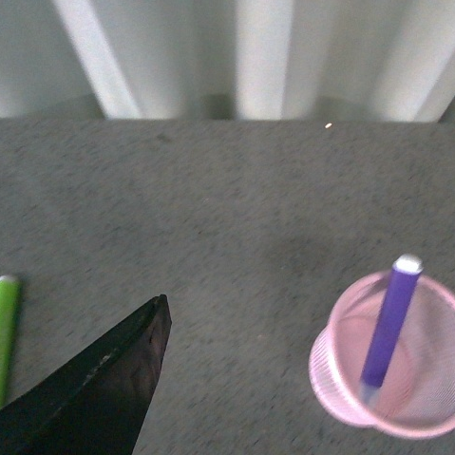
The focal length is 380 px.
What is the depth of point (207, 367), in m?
0.285
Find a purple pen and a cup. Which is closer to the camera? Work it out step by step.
Purple pen: pixel (406, 272), depth ≈ 20.8 cm
Cup: pixel (433, 384), depth ≈ 24.1 cm
Depths: 20.8 < 24.1
Answer: purple pen
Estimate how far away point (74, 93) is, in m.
0.414
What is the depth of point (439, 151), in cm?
41.4
